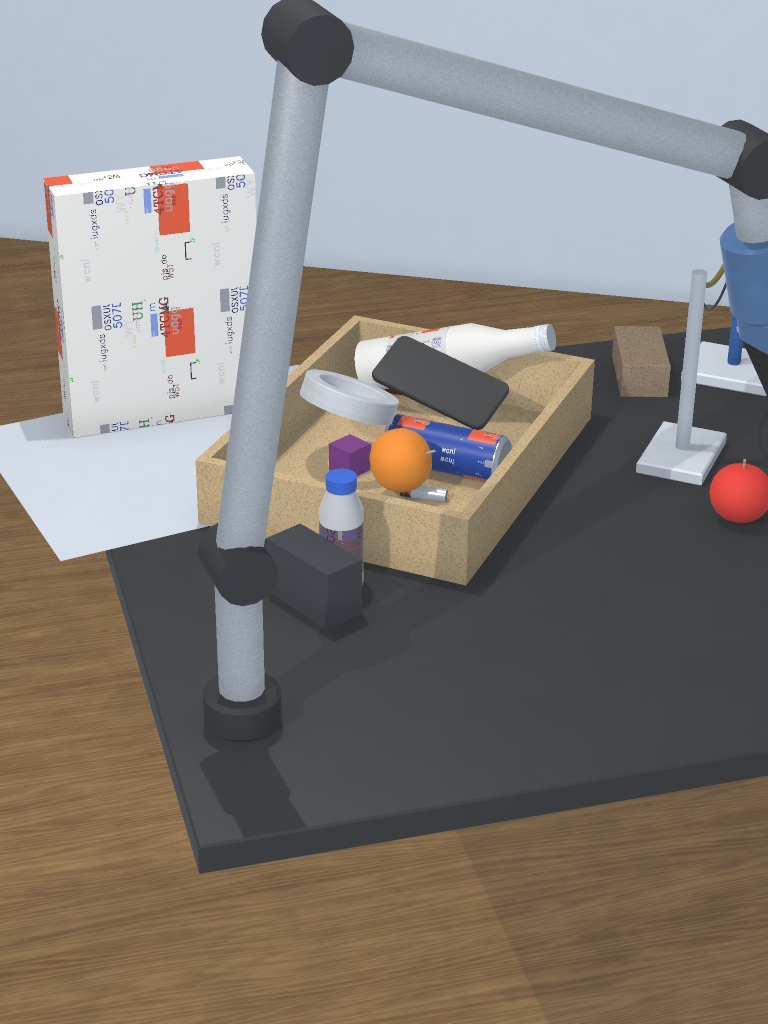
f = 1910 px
depth to the box seen at (150, 290) = 210cm.
the spot at pixel (307, 532) depth (from camera) = 186cm.
estimated 3D distance, the box seen at (150, 290) to the spot at pixel (578, 381) = 49cm.
more remote of the spot at pixel (105, 802) and the can seen at (458, 447) = The spot at pixel (105, 802).
distance the can seen at (458, 447) to the cube seen at (350, 454) = 12cm.
